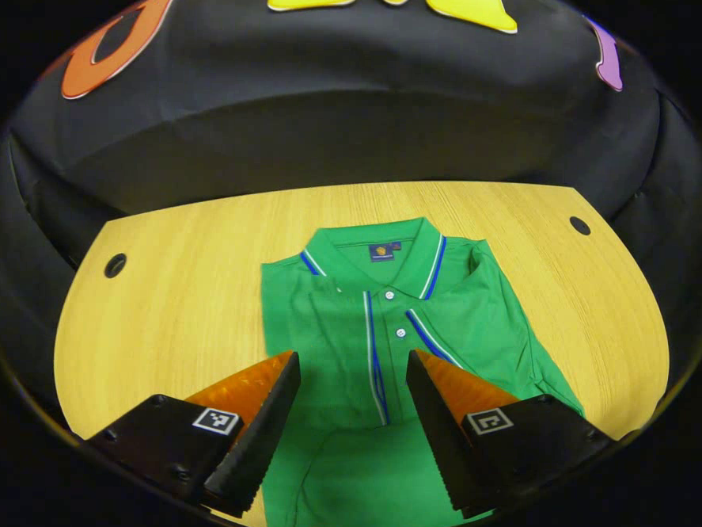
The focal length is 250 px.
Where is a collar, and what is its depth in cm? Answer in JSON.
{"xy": [415, 276], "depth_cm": 26.6}
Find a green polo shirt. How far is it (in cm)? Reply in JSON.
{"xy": [388, 290], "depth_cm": 25.6}
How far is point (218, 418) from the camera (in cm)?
6.0
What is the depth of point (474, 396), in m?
0.086
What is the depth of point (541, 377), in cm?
17.7
